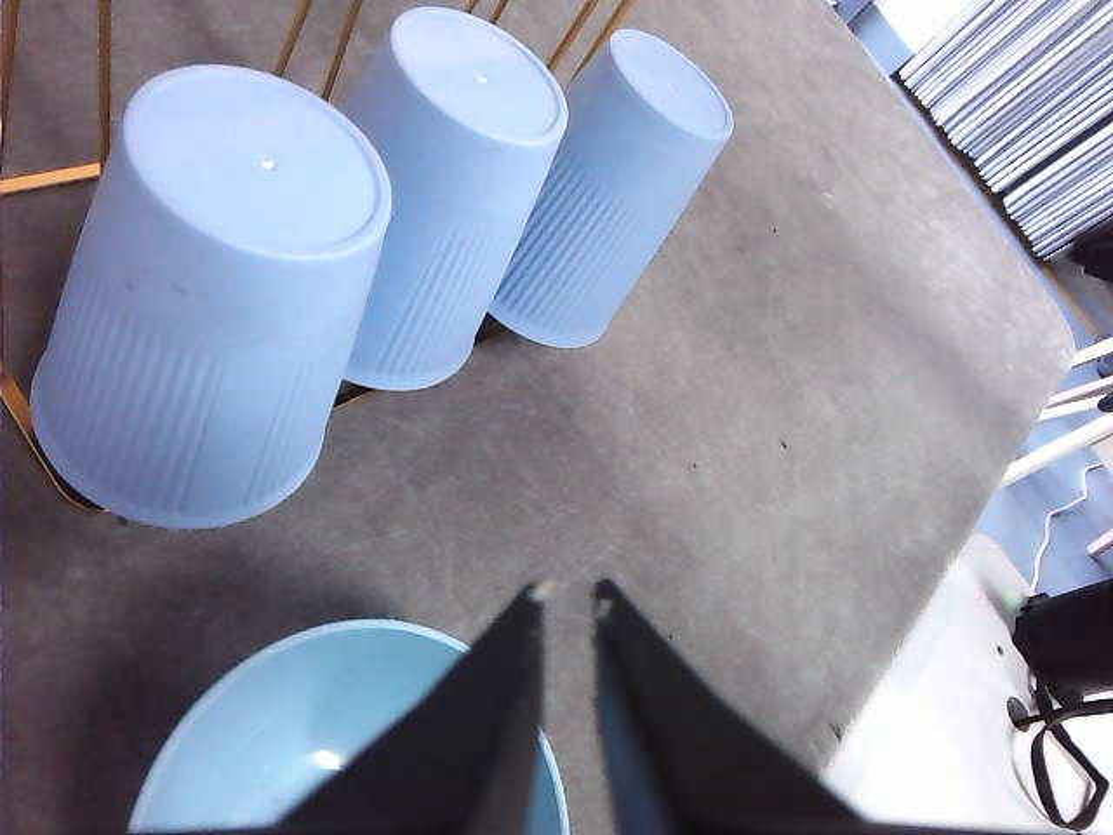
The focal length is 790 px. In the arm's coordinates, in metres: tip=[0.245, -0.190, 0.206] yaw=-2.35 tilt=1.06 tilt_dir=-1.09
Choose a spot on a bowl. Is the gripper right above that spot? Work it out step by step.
Bowl: at (333, 750)
Spot straight below the gripper: (300, 810)
Gap right in the image ≈ 0.004 m
Gap up in the image ≈ 0.016 m
Image right, in the arm's axes = (cos(yaw), sin(yaw)) = (cos(-2.35), sin(-2.35)) = (-0.703, -0.711)
Image up, in the arm's axes = (-sin(yaw), cos(yaw)) = (0.711, -0.703)
Move = gap right × image right + gap up × image up = 0.004 × (-0.703, -0.711) + 0.016 × (0.711, -0.703) = (0.009, -0.014) m
Goal = tip + move = (0.245, -0.190) + (0.009, -0.014) = (0.254, -0.204) m
Distance to move = √(0.009² + (-0.014)²) = 0.017 m
Lined up (within 0.02 m)? 0.017 < 0.02, so yes
